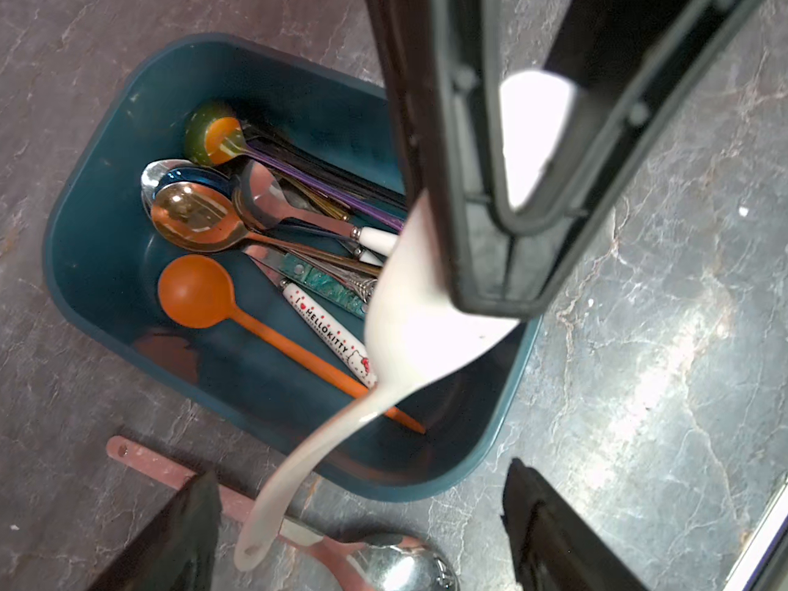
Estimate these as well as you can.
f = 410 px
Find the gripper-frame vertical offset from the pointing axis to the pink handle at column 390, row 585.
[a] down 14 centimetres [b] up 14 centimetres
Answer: a
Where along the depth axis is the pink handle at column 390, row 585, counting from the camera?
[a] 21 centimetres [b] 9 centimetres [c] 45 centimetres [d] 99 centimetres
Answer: a
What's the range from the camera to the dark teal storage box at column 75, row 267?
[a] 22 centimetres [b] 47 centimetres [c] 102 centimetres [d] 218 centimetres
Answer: a
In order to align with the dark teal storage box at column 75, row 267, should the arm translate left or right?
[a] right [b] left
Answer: b
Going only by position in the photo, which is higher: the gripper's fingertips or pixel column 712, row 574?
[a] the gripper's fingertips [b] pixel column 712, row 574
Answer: a
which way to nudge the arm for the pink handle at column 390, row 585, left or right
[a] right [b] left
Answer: a
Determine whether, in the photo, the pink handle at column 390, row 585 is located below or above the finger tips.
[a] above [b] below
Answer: b
